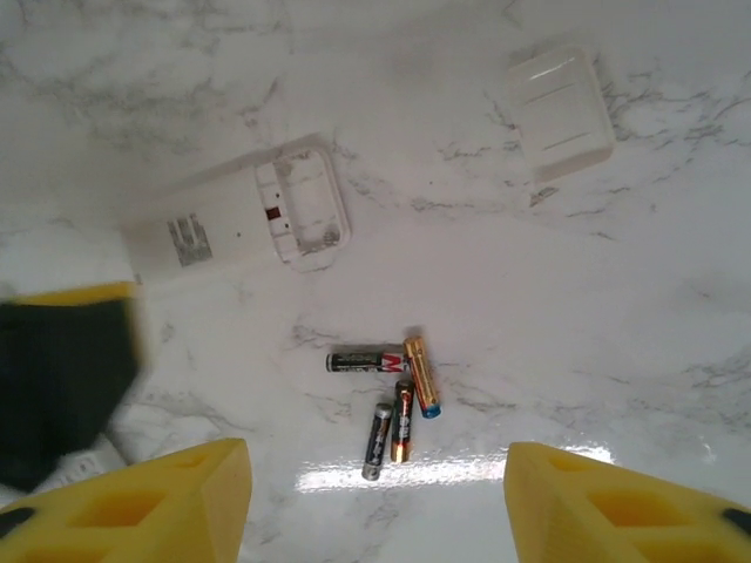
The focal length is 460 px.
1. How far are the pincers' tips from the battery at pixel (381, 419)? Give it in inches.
6.1
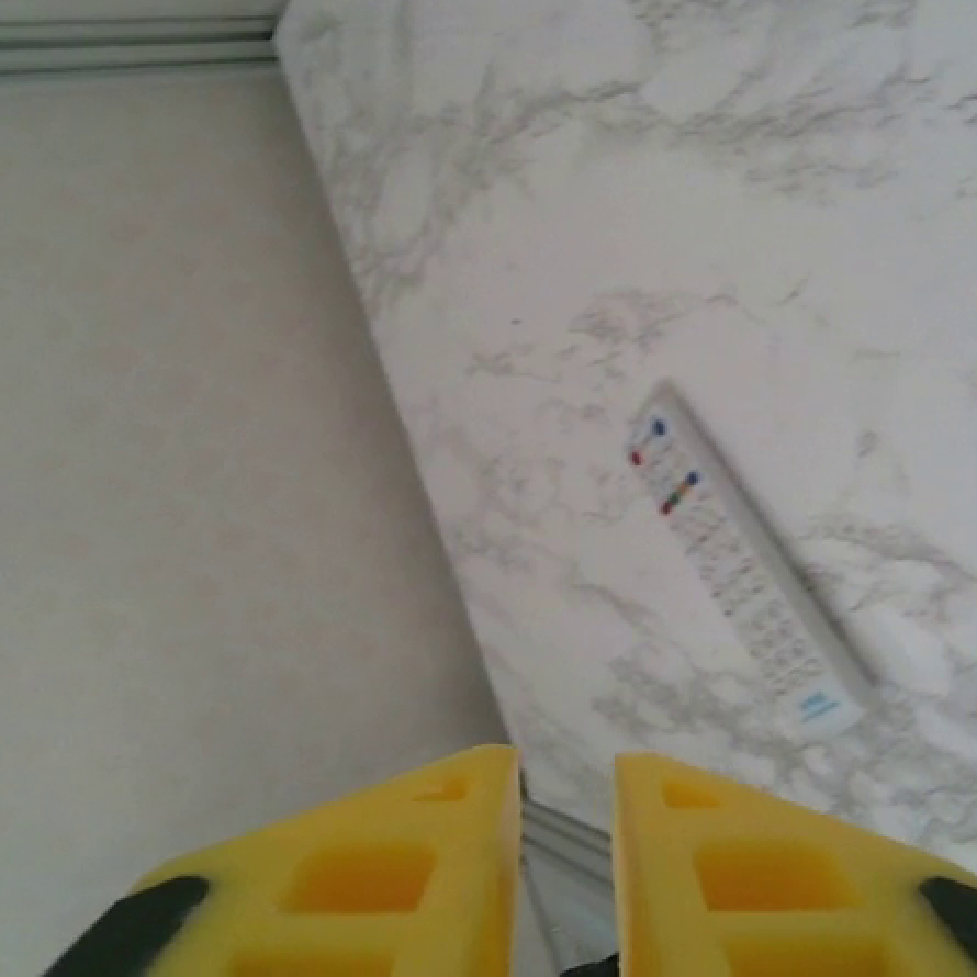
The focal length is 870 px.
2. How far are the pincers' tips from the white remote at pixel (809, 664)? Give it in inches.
13.2
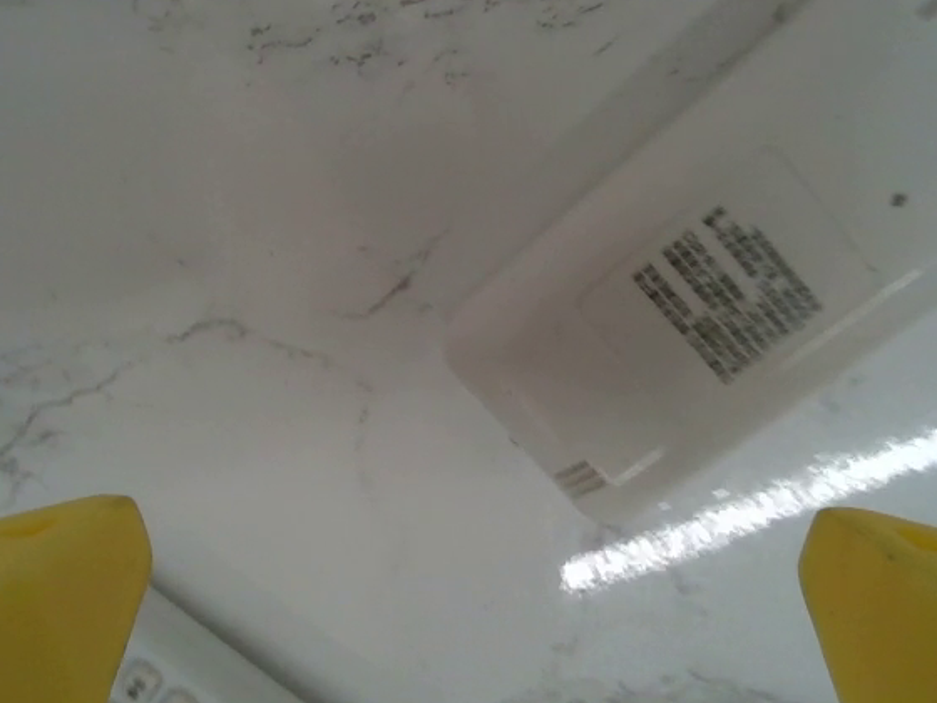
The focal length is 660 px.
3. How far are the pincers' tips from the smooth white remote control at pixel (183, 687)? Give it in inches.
3.7
